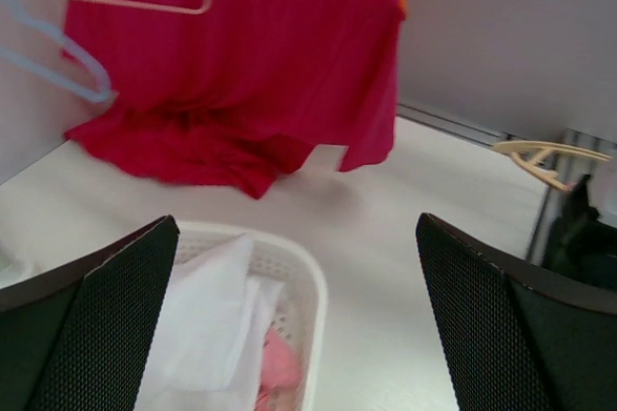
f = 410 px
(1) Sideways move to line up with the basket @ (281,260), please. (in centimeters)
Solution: left 1.8 centimeters
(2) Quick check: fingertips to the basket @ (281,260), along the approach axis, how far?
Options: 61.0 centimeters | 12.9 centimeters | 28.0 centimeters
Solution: 12.9 centimeters
